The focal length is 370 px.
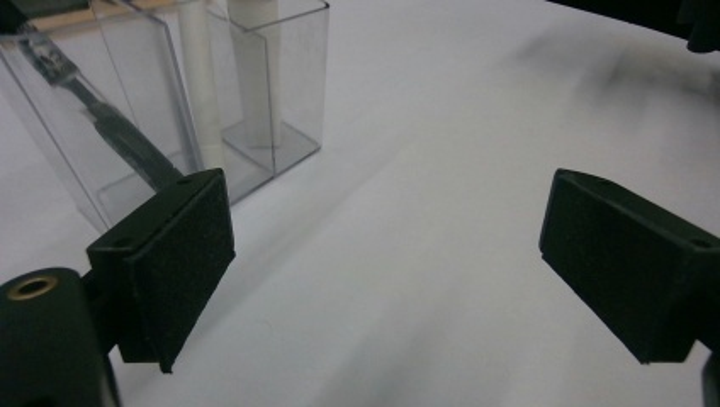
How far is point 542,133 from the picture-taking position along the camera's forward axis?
0.278m

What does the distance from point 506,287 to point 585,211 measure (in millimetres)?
106

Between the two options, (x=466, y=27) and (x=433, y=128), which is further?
(x=466, y=27)

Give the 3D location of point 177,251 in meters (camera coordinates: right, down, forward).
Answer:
(-0.036, 0.009, 0.072)

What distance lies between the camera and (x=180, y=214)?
2.92 inches

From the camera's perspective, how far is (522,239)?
0.200 meters

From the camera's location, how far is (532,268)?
0.188m

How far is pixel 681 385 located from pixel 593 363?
36 millimetres

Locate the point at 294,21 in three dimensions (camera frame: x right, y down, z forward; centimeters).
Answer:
(-2.9, -8.1, 16.3)

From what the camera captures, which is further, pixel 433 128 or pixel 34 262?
pixel 433 128

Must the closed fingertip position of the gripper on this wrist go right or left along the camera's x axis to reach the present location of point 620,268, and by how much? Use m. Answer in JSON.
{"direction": "right", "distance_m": 0.048}

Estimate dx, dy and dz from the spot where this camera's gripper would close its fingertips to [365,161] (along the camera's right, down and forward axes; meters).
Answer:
(-0.001, -0.022, 0.128)

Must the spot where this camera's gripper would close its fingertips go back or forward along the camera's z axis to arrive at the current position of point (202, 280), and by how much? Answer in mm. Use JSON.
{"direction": "back", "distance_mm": 25}

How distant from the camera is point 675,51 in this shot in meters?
0.409

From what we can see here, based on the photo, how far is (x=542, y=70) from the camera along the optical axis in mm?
354

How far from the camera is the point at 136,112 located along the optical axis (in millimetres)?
130

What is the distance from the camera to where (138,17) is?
0.114 meters

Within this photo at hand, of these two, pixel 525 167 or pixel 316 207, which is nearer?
pixel 316 207

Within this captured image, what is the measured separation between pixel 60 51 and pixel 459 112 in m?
0.247

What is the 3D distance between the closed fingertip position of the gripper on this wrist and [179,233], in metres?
0.055

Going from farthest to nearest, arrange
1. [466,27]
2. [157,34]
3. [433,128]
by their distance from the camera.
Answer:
[466,27], [433,128], [157,34]

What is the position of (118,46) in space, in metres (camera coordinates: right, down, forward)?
(-0.075, -0.049, 0.114)

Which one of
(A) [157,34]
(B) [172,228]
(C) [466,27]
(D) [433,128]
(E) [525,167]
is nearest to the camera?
(B) [172,228]

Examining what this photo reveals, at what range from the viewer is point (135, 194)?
0.147 m

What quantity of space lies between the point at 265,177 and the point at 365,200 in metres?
0.058

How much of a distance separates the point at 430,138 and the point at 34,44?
0.694ft

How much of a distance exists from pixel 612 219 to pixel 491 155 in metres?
0.185
